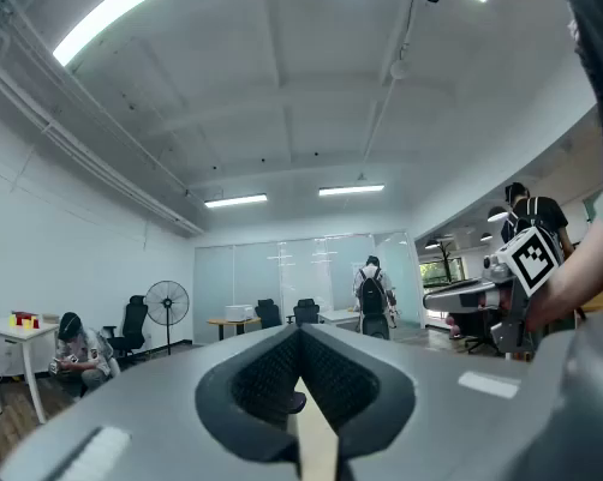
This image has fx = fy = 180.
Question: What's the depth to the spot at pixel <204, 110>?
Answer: 243 cm from the camera.

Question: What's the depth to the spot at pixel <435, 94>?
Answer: 223 cm from the camera.

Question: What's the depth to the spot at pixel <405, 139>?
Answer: 335 cm from the camera.

